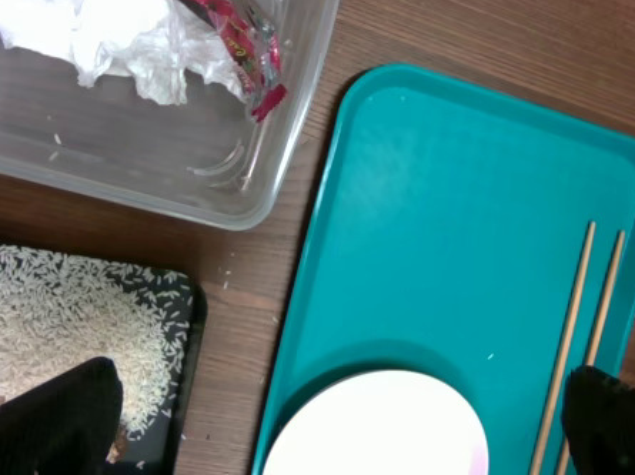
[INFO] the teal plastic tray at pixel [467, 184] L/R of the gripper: right
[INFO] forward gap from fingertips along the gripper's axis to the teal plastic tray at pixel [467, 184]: 27.9 cm
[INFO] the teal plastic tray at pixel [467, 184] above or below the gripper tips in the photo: above
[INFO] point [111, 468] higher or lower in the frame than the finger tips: lower
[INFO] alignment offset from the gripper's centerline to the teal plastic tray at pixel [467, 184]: right by 10.0 cm, down by 6.7 cm
